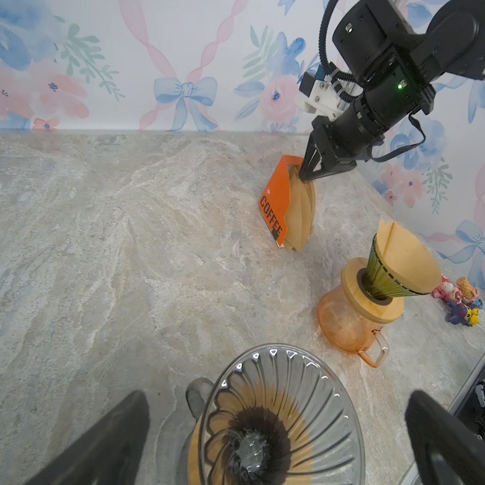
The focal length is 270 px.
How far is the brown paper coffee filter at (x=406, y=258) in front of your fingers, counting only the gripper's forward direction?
27.7 cm
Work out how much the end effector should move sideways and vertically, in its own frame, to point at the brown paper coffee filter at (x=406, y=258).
18.4 cm to the right, then 9.9 cm down
